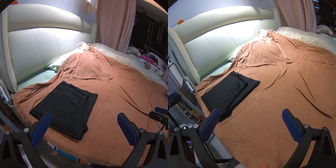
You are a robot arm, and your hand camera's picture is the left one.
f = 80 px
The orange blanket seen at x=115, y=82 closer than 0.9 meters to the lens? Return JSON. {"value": true}
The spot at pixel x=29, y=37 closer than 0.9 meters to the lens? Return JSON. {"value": true}
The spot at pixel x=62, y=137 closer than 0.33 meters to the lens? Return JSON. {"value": true}
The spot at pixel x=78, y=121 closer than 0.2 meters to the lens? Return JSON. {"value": false}
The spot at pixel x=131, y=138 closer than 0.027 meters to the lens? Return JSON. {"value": false}
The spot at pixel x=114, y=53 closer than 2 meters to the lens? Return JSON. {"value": true}
